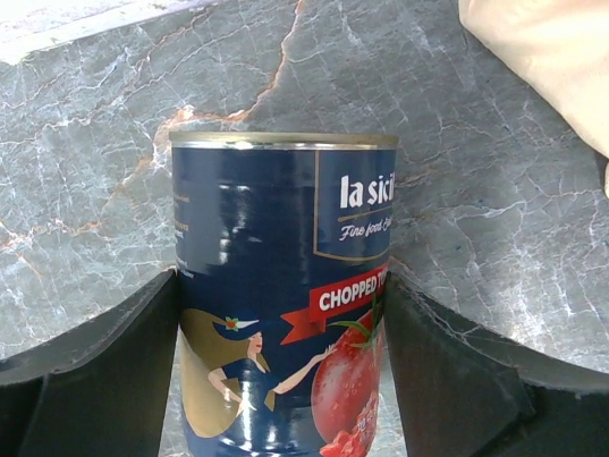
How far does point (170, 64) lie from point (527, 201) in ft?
0.52

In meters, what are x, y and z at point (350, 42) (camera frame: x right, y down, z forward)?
(0.018, -0.072, 0.172)

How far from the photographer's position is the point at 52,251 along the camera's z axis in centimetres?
23.9

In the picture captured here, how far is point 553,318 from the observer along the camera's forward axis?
166 millimetres

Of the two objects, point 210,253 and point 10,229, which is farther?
point 10,229

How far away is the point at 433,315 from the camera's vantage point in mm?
109

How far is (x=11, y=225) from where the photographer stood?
246 millimetres

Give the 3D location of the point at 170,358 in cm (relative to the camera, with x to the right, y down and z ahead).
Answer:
(-2.4, 2.4, 7.8)

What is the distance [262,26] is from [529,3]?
9.7cm

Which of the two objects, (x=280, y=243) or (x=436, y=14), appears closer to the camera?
(x=280, y=243)

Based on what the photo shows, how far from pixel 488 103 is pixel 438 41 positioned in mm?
29

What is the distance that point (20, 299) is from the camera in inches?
10.01

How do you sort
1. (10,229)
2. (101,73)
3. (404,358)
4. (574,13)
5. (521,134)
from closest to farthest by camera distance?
1. (404,358)
2. (574,13)
3. (521,134)
4. (101,73)
5. (10,229)

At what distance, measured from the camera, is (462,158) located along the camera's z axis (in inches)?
6.56

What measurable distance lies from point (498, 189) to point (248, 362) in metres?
0.11

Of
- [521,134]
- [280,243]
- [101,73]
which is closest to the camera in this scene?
[280,243]

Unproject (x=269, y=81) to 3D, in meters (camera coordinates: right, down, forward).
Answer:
(-0.015, -0.061, 0.185)

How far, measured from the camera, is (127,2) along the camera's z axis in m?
0.20

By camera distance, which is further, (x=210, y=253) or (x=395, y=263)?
(x=395, y=263)

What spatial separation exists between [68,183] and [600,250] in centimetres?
24.1

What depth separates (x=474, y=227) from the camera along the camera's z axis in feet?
0.56

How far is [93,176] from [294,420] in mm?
165

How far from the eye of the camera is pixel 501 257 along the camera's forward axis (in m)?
0.17
